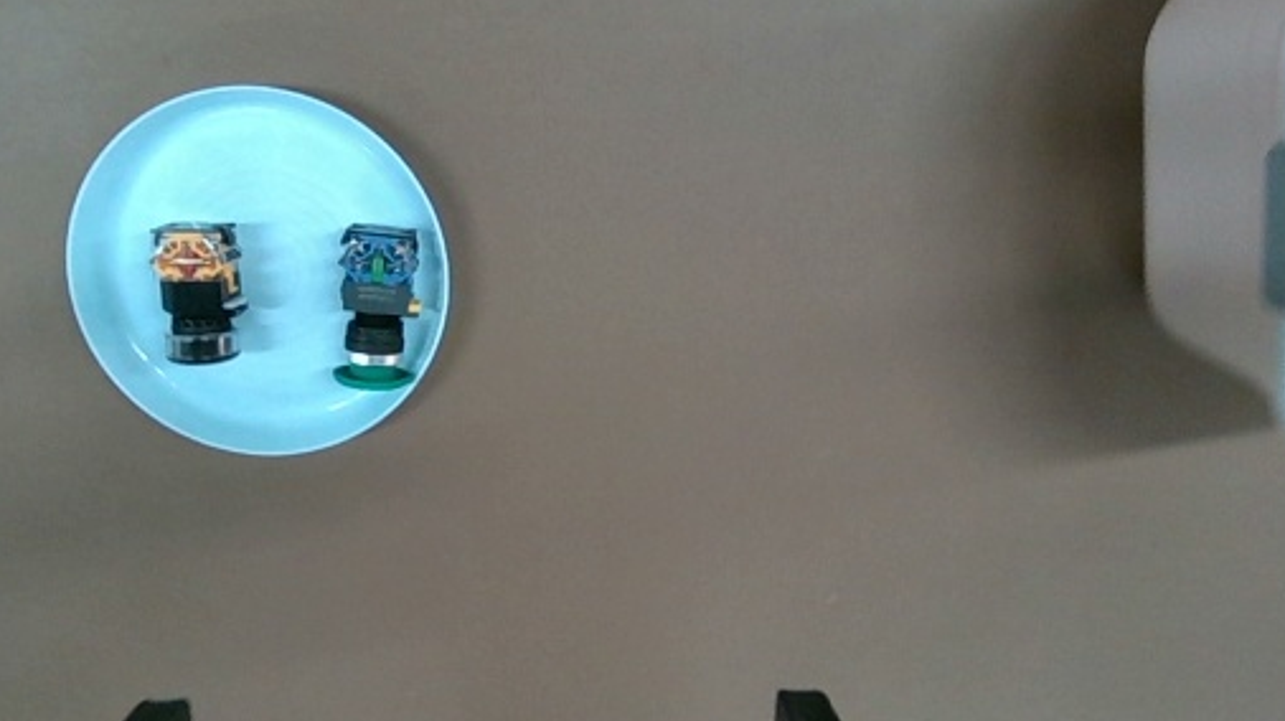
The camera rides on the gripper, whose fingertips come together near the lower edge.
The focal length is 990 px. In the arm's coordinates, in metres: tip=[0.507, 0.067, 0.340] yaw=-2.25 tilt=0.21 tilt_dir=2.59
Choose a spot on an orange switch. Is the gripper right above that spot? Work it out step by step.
Orange switch: at (194, 293)
Spot straight below the gripper: (512, 263)
Gap right in the picture ≈ -0.152 m
Gap up in the picture ≈ -0.003 m
Picture right, in the arm's axes = (cos(yaw), sin(yaw)) = (cos(-2.25), sin(-2.25)) = (-0.628, -0.778)
Picture up, in the arm's axes = (-sin(yaw), cos(yaw)) = (0.778, -0.628)
Move = gap right · picture right + gap up · picture up = -0.152 · (-0.628, -0.778) + (-0.003) · (0.778, -0.628) = (0.093, 0.120) m
New position = tip + move = (0.507, 0.067) + (0.093, 0.120) = (0.600, 0.187) m
Length of the move = √(0.093² + 0.120²) = 0.152 m
Lined up (within 0.02 m)? 0.152 ≥ 0.02, so no
